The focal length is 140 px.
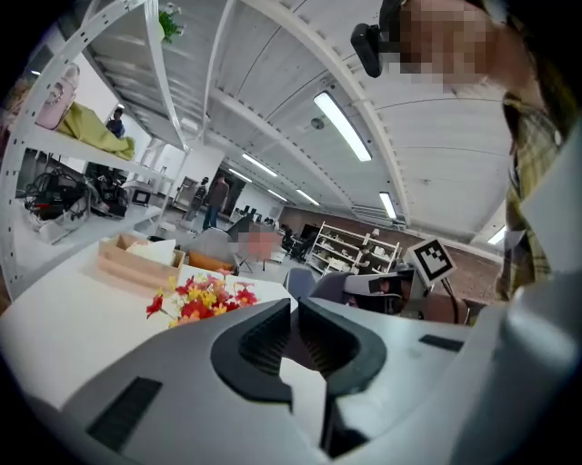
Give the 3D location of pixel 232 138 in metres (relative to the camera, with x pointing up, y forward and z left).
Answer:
(2.834, 3.487, 1.843)

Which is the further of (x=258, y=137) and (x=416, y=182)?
(x=258, y=137)

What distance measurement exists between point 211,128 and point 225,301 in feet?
16.36

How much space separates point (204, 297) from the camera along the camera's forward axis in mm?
140

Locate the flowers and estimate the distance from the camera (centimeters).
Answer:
(202, 298), 13.9 centimeters

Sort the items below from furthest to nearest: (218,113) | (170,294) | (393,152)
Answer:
(218,113)
(393,152)
(170,294)

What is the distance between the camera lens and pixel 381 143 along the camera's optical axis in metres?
1.51

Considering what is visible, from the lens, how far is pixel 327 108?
4.116 ft

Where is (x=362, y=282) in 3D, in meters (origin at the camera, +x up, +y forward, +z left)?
(-0.083, 0.202, -0.112)

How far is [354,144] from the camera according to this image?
5.384 ft

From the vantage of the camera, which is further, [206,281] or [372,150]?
[372,150]

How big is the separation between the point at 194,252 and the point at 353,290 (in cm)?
117.1

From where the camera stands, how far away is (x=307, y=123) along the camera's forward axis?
6.774 feet

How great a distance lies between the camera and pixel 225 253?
1079 mm

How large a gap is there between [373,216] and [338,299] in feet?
15.40

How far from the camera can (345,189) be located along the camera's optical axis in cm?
389.0

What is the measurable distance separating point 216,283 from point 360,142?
2.13 m

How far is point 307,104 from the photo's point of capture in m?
1.64
